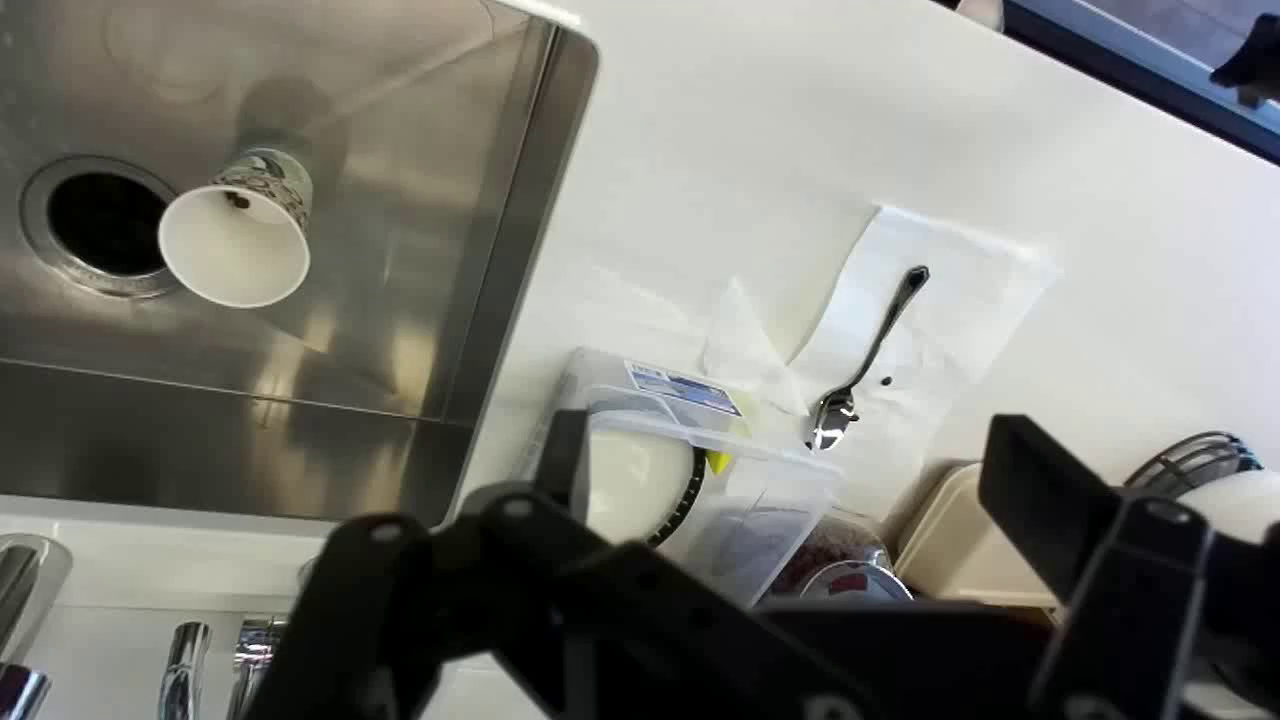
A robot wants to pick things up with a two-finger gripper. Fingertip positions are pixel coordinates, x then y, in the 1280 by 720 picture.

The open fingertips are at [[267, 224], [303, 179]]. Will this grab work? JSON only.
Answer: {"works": true}

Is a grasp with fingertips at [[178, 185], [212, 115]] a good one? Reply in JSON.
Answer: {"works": false, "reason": "blocked"}

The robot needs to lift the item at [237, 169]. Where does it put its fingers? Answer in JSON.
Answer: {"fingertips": [[245, 215], [279, 150]]}

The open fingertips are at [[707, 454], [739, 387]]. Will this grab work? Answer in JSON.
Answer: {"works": true}

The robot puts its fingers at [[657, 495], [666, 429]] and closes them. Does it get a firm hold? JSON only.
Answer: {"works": false, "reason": "misses"}

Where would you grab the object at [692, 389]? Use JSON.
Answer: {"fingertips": [[688, 450], [717, 377]]}

